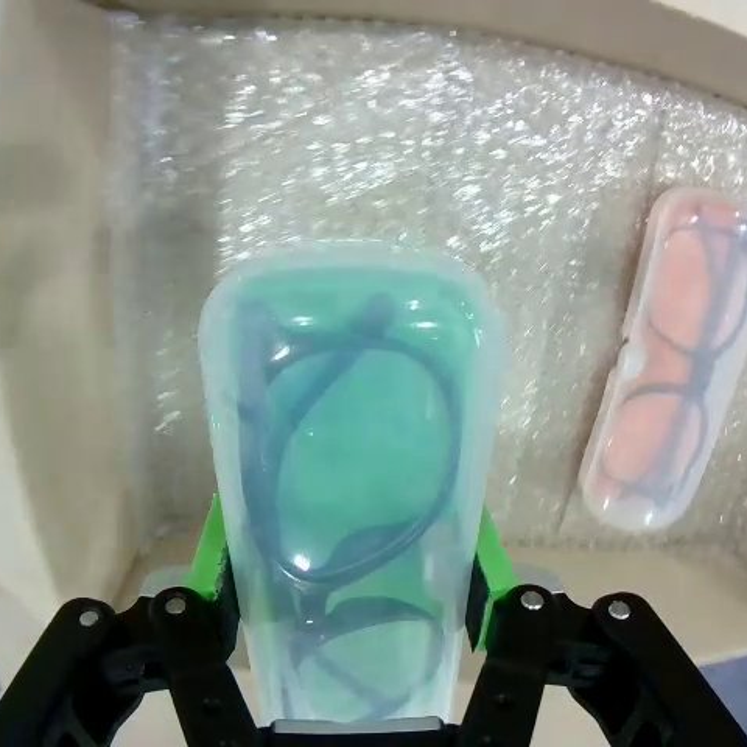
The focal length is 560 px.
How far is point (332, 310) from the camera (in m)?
0.097
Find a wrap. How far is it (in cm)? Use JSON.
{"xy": [403, 157], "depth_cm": 21.2}
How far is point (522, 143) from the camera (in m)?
0.210
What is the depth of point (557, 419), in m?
0.258
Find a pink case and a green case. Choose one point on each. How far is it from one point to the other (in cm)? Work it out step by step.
Pink case: at (676, 358), depth: about 22.7 cm
Green case: at (341, 466), depth: about 10.5 cm
Gap in the image plane: about 13.8 cm
Depth gap = 22.7 - 10.5 = 12.2 cm
Total distance = sqrt(gap in the image plane^2 + depth gap^2) = sqrt(13.8^2 + 12.2^2) = 18.4 cm
